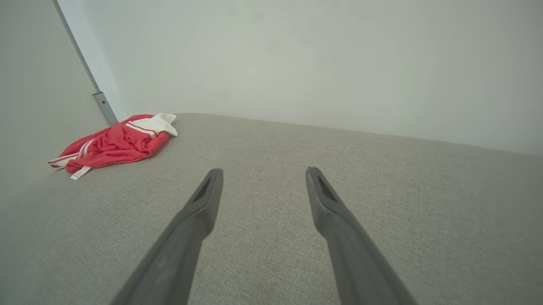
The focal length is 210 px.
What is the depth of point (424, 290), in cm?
15.6
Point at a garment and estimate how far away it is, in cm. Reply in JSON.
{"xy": [127, 142], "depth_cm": 40.4}
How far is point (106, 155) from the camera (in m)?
0.39
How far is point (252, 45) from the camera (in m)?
0.56
